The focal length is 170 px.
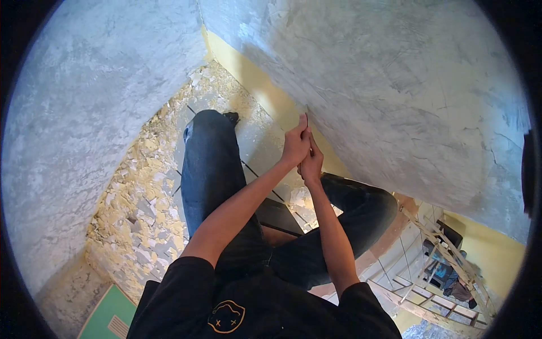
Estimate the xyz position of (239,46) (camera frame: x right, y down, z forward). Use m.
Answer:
(-0.099, -0.387, 0.441)

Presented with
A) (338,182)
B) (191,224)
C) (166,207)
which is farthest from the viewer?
(166,207)

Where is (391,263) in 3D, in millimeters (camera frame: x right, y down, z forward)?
(1080, 822, 1102)

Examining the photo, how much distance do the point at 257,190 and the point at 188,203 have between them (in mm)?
155

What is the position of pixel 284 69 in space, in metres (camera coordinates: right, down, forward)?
(0.033, -0.250, 0.383)

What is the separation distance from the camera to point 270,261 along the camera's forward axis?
0.42 meters

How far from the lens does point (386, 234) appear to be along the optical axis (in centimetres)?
104.3

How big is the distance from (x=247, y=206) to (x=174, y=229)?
0.76 meters

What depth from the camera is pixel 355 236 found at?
1.418 ft

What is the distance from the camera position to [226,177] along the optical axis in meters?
0.34

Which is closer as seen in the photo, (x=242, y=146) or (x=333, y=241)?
(x=333, y=241)

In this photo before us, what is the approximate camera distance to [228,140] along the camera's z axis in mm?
336

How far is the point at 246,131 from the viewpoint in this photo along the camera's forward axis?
852 millimetres

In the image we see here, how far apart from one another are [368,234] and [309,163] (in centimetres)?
27.0

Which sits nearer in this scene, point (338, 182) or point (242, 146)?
point (338, 182)

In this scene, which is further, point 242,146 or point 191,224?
point 242,146

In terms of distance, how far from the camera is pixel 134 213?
795mm

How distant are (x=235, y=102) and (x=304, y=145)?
1.812ft

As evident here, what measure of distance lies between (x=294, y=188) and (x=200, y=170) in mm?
672

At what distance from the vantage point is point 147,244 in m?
0.83

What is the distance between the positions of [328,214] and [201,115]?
37.4cm

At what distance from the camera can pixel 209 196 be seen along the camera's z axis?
33.1cm

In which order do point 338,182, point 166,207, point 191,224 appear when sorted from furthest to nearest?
point 166,207, point 338,182, point 191,224
